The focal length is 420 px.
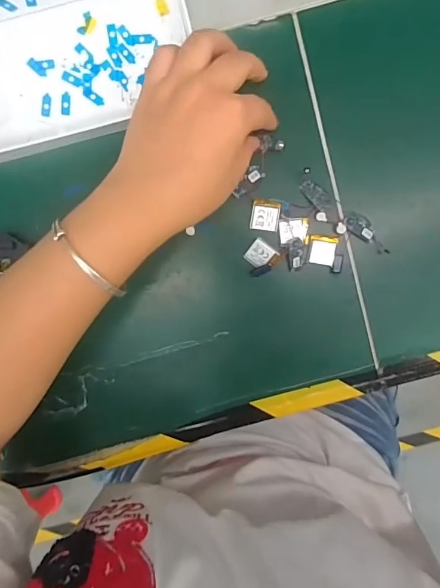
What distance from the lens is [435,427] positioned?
111.9 cm

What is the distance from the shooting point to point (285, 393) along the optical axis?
344 mm

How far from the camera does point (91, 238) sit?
0.247m

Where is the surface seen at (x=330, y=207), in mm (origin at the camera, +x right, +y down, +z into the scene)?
(86, -66, 324)

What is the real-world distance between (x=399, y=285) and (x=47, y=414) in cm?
38.9

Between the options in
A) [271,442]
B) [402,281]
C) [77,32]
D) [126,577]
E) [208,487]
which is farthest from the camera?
[402,281]

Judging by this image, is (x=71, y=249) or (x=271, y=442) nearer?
(x=71, y=249)

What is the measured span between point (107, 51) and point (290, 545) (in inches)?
14.55

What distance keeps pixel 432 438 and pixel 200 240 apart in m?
1.080

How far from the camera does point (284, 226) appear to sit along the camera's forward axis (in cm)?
32.7

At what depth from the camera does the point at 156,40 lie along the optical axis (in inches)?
12.45

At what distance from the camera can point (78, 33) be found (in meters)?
0.319

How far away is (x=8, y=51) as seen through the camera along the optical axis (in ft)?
1.055

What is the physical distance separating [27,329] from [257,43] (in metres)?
0.264

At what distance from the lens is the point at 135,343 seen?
348mm

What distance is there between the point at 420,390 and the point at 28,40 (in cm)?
116.2

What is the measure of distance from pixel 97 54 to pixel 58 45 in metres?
0.029

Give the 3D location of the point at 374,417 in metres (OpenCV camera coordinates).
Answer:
(0.182, 0.145, 0.485)

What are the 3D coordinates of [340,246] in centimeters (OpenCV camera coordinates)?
(9.5, -3.7, 32.9)

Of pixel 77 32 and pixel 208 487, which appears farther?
pixel 208 487

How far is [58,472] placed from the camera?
1.158 feet

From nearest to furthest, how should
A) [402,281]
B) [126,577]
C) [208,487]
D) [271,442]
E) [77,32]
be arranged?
[126,577] → [77,32] → [208,487] → [271,442] → [402,281]

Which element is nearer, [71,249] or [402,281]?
[71,249]
